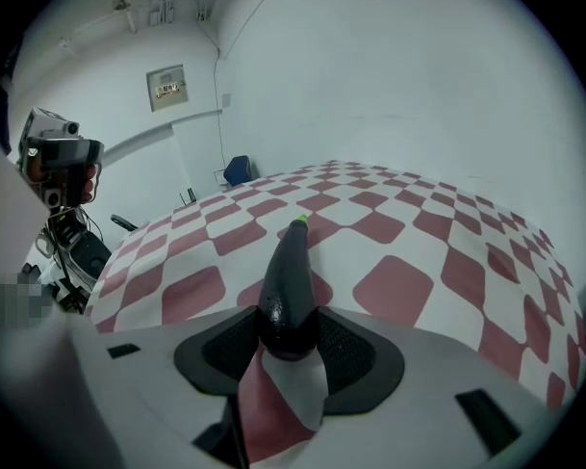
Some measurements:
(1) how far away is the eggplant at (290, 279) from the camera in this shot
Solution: 113mm
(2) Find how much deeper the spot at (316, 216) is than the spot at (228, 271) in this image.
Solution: 92mm
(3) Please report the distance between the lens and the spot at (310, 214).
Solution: 277mm
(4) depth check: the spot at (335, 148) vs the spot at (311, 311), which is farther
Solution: The spot at (335, 148)
